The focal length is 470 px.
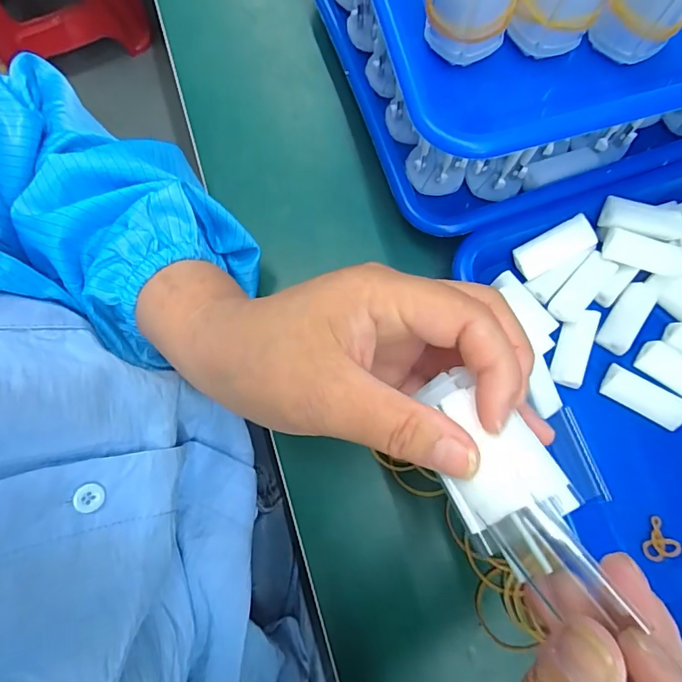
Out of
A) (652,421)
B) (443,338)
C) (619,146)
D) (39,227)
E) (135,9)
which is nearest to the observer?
(443,338)

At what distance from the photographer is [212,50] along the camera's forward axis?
0.347 meters

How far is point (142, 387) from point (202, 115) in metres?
0.224

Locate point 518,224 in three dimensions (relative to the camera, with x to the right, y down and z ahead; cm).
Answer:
(10.8, -7.0, 28.1)

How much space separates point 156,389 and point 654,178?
312 mm

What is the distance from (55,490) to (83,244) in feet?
0.391

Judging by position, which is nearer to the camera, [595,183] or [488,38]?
[488,38]

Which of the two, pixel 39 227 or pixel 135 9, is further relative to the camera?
pixel 135 9

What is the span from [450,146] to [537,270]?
11.3cm

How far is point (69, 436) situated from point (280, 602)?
0.763 feet

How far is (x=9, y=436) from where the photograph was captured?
170mm

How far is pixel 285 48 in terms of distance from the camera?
1.136ft

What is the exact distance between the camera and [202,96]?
13.43 inches

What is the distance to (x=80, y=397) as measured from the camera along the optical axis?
188mm

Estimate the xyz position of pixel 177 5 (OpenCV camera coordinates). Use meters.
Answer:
(-0.124, -0.255, 0.353)

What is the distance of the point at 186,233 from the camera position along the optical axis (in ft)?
0.776

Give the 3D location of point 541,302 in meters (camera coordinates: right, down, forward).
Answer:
(0.123, -0.023, 0.284)

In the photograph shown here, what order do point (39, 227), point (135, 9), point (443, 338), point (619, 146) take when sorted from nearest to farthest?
point (443, 338)
point (39, 227)
point (619, 146)
point (135, 9)

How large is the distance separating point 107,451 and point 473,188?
0.262 m

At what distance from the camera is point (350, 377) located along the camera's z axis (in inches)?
6.50

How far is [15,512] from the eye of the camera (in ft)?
0.589

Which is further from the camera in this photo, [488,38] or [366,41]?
[366,41]

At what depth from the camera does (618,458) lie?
0.883 ft
